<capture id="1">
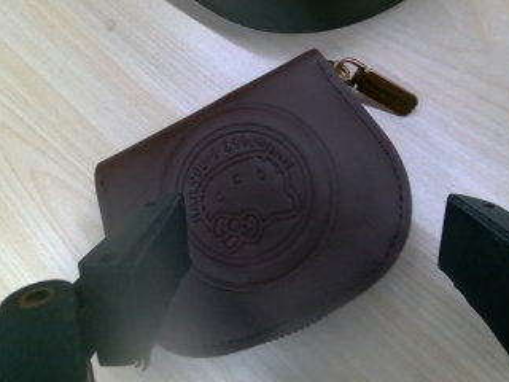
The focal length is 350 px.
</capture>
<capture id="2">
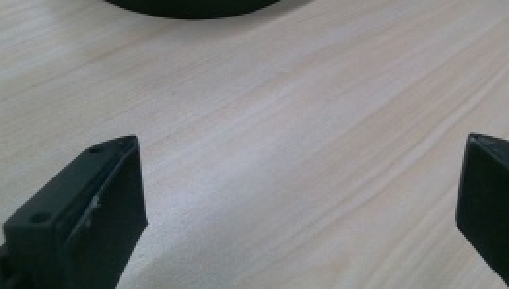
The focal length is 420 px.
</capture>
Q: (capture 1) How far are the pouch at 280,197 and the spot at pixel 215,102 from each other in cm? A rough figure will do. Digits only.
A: 4
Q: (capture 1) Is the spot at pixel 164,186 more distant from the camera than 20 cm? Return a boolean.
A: false
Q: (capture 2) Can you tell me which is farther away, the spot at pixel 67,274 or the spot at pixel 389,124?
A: spot at pixel 389,124
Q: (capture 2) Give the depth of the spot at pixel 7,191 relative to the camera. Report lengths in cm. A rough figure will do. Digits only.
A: 14
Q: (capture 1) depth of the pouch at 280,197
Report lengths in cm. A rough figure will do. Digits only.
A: 12
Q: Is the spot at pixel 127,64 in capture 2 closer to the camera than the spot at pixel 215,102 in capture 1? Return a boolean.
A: false
